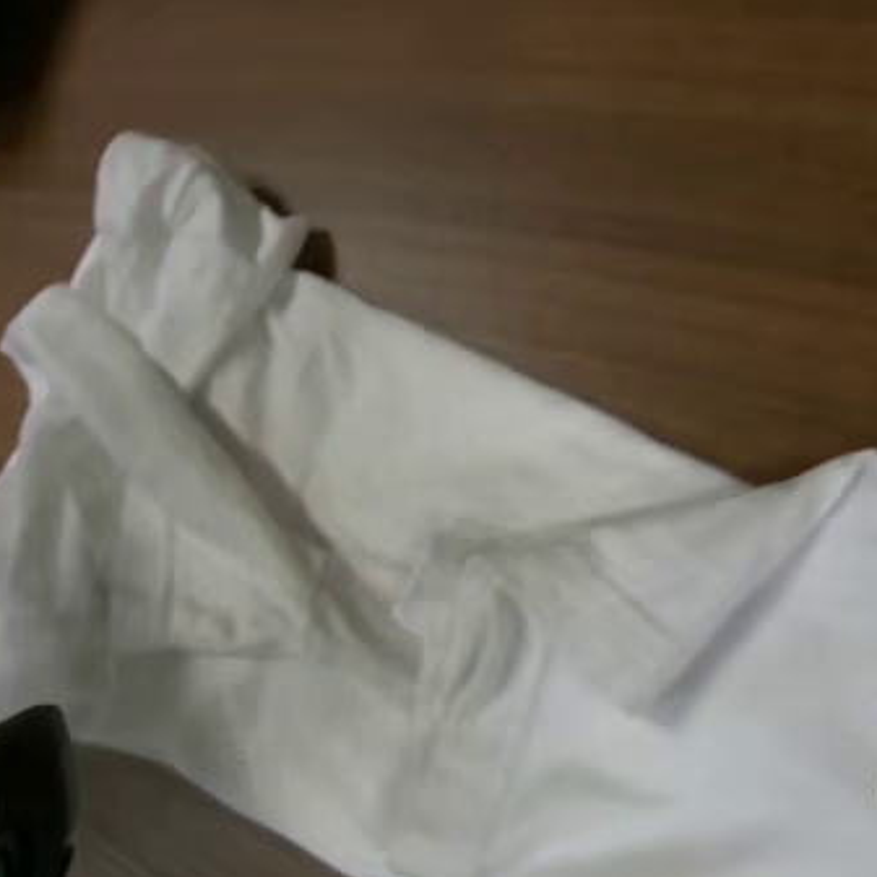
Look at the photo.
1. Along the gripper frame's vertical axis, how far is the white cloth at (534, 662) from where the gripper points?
Down: 10.9 cm.
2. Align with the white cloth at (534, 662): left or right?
Right.
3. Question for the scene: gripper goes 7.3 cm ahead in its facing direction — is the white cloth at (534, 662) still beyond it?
Yes.
